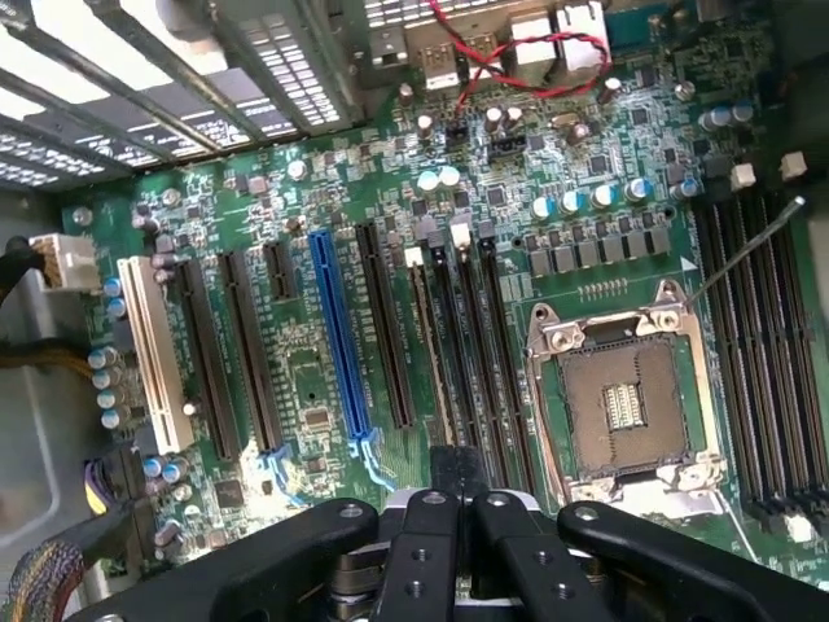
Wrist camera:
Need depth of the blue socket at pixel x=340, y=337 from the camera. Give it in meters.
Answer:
0.218
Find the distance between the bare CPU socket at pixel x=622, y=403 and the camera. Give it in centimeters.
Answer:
22.2
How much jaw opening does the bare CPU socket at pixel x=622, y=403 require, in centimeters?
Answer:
4.8
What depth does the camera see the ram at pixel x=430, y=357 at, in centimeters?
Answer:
22.3
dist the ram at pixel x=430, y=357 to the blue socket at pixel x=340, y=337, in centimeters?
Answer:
4.0
